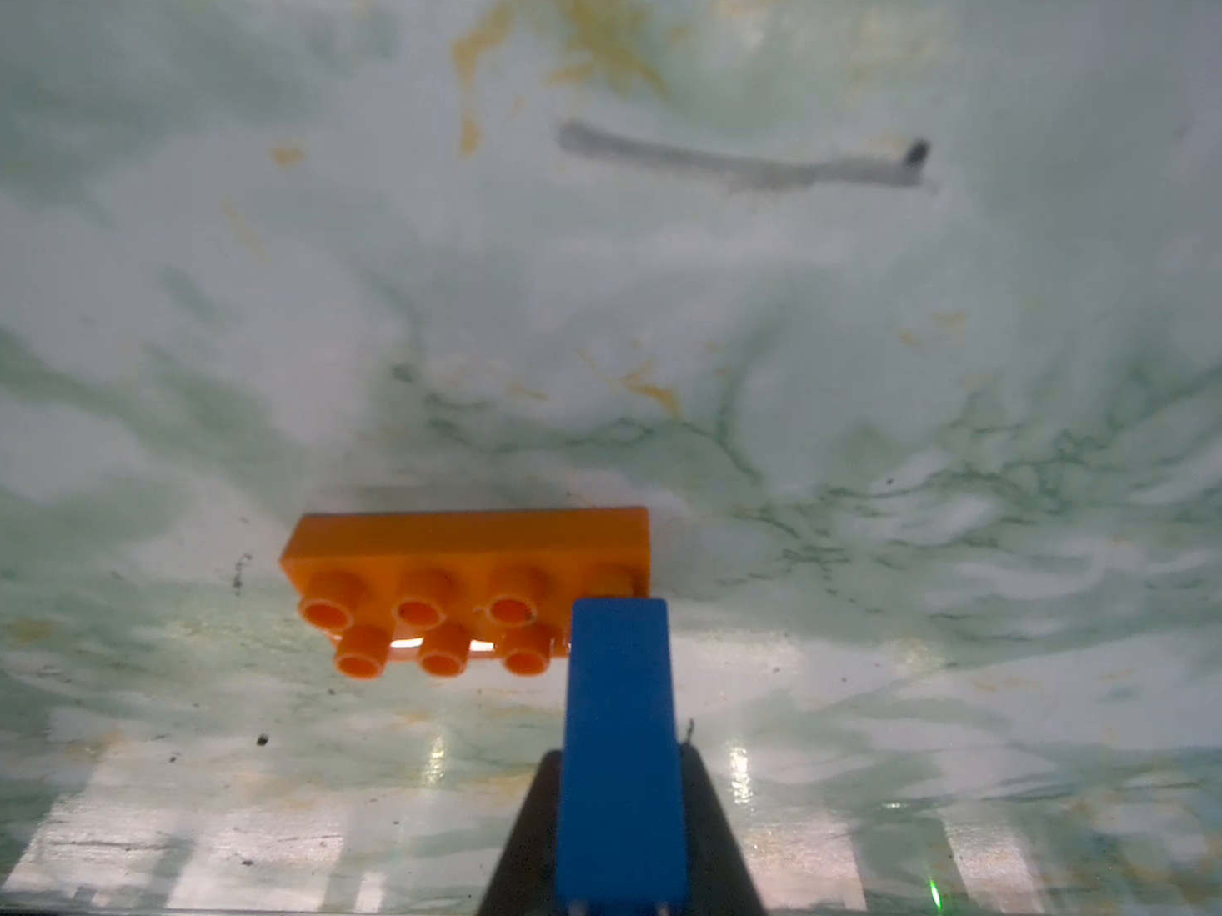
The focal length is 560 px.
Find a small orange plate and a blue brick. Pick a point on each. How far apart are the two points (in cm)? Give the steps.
Small orange plate: pixel (467, 547), depth ≈ 9.2 cm
Blue brick: pixel (617, 734), depth ≈ 7.4 cm
Gap across the image ≈ 3.2 cm
Depth gap = 9.2 - 7.4 = 1.8 cm
Straight-line distance = √(gap across the image² + depth gap²) = √(3.2² + 1.8²) = 3.7 cm
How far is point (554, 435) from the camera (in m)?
0.089
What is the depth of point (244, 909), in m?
0.283
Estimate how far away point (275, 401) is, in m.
0.084
